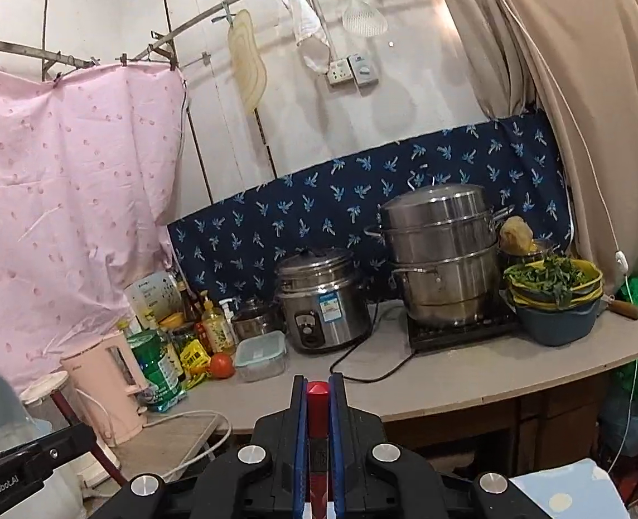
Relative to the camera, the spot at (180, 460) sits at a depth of 21 inches.
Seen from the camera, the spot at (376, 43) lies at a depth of 44 inches.
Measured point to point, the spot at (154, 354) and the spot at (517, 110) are 53 inches apart.
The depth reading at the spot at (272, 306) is 46 inches.
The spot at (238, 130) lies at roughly 50 inches from the camera.
